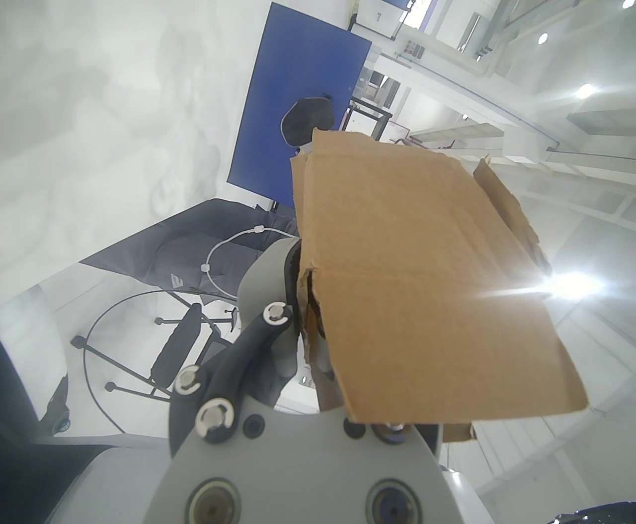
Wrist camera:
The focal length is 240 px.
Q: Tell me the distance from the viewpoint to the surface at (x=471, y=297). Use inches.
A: around 3.2 in
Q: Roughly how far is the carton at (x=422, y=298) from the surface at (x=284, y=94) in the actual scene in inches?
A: around 23.0 in
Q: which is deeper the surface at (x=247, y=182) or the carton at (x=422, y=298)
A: the surface at (x=247, y=182)
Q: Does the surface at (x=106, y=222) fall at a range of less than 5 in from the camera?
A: no
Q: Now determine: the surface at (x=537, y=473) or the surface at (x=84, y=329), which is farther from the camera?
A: the surface at (x=537, y=473)
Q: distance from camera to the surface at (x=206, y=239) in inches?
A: around 31.0 in
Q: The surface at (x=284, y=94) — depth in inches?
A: around 20.2 in
